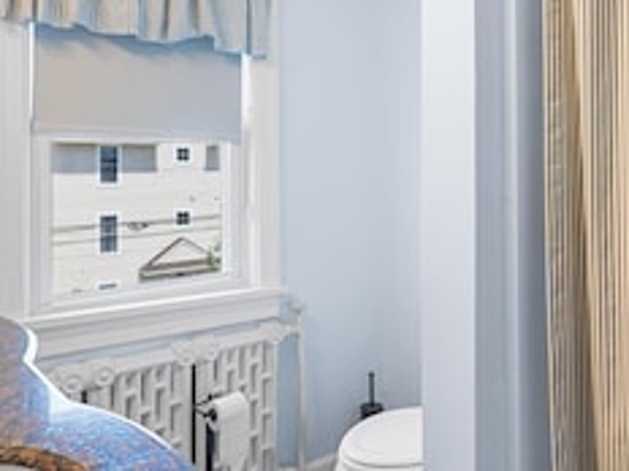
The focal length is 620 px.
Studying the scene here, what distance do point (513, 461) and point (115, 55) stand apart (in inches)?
68.0

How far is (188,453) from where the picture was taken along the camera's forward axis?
89.0 inches

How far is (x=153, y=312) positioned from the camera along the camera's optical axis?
2171mm

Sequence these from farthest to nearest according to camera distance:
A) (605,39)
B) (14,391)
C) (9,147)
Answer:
(9,147)
(14,391)
(605,39)

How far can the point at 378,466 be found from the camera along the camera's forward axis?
183 centimetres

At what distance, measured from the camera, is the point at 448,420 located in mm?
1036

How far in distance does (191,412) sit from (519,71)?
1697 millimetres

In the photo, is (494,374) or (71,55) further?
(71,55)

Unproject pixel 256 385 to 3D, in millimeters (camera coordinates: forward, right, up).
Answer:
(2388, -184, -525)

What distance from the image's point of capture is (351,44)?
258 cm

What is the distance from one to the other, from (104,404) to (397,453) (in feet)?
3.01

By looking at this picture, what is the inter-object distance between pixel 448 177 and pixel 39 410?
695 millimetres

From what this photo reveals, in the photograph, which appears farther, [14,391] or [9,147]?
[9,147]

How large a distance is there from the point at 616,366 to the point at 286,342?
66.6 inches

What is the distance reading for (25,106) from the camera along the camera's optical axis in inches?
76.4

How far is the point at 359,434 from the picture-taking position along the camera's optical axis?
201 centimetres

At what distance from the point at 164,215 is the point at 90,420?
149cm

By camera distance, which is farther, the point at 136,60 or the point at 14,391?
the point at 136,60

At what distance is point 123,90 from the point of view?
6.95 ft

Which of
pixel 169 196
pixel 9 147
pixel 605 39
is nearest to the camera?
pixel 605 39

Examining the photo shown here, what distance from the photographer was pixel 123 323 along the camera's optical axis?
212 centimetres

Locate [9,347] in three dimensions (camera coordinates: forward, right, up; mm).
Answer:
(1326, -575, -203)

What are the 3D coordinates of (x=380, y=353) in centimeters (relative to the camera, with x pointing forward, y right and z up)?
(278, 32, -49)
